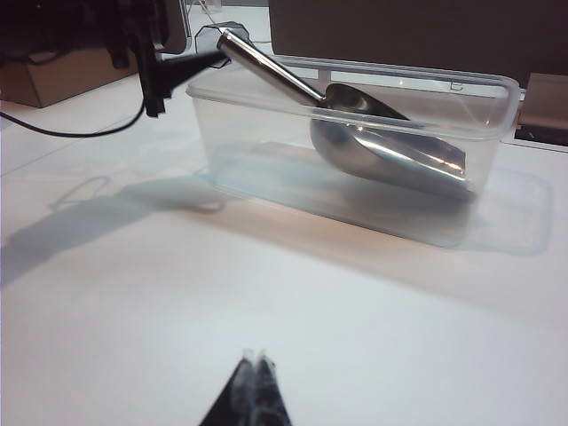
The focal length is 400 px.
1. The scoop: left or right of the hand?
Right
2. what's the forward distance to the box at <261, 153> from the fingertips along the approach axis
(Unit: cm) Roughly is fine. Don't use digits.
Twenty-nine centimetres
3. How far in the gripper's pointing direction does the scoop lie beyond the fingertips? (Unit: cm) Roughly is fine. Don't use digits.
Twenty-two centimetres
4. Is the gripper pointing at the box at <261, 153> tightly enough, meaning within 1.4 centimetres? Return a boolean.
False
